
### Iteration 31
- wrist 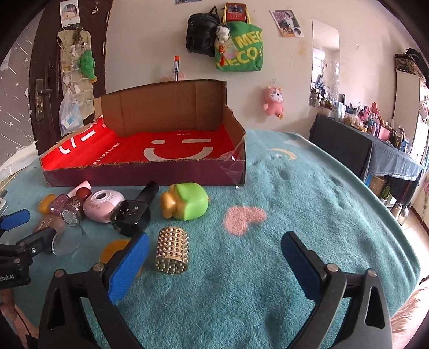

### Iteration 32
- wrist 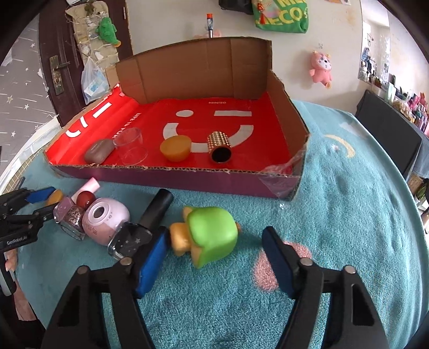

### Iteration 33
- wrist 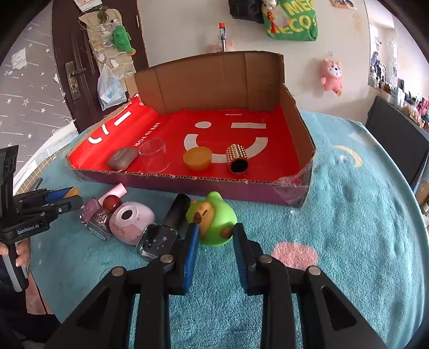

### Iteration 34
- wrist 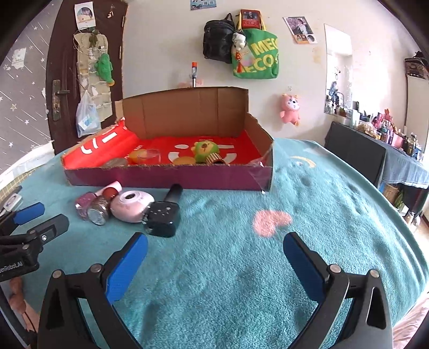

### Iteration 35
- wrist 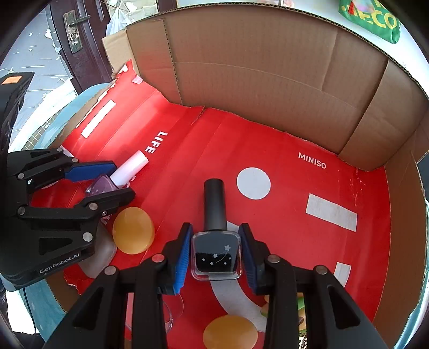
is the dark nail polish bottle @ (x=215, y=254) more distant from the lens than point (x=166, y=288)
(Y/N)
Y
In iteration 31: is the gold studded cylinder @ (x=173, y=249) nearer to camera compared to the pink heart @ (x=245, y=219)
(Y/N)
Y
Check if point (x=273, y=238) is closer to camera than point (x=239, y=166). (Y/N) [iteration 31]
Y
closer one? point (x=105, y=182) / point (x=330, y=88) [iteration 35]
That's point (x=330, y=88).
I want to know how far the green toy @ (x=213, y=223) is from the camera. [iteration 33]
Its depth is about 11.8 centimeters.
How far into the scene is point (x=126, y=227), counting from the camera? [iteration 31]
Looks like 13.4 centimeters.
